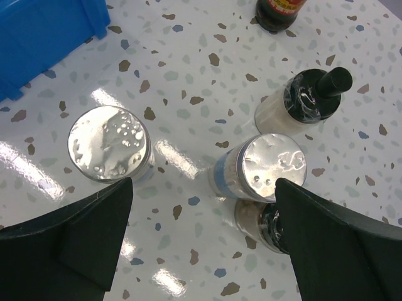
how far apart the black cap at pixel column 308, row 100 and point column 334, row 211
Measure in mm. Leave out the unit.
191
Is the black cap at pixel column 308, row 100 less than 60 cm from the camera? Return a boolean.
true
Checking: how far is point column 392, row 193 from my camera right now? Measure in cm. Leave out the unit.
38.6
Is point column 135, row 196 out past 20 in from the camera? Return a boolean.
false
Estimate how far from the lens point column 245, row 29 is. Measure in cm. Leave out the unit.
38.4
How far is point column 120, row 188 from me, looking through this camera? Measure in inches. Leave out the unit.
5.1
